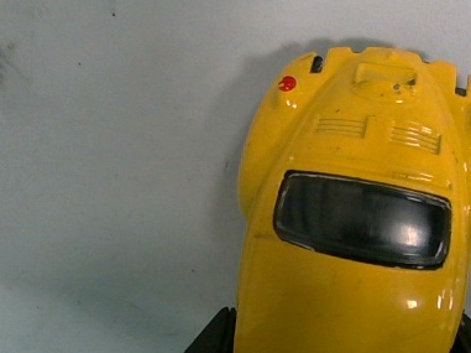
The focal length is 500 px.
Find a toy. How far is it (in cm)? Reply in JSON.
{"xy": [373, 167], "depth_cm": 7.6}
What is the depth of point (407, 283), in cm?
7.5
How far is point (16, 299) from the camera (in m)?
0.15
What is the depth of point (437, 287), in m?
0.08
